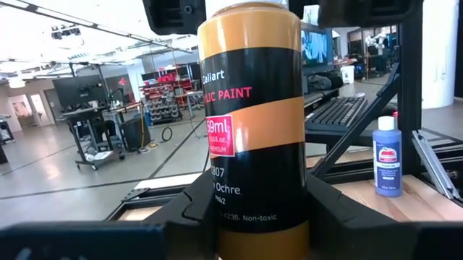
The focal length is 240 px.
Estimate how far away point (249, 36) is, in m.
0.067
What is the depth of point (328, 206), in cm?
6.6
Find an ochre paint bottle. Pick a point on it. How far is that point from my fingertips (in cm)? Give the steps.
Where the fingertips would meet: at (255, 173), depth ≈ 11.0 cm
Ochre paint bottle: at (249, 33), depth ≈ 6.7 cm
Ahead = object depth - fingertip depth = 6.7 - 11.0 = -4.3 cm
Right of the fingertips ≈ -0.5 cm
Down from the fingertips ≈ -4.7 cm
Straight-line distance = √(ahead² + right² + down²) = √((-4.3)² + (-0.5)² + (-4.7)²) = 6.4 cm
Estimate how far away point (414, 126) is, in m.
0.510
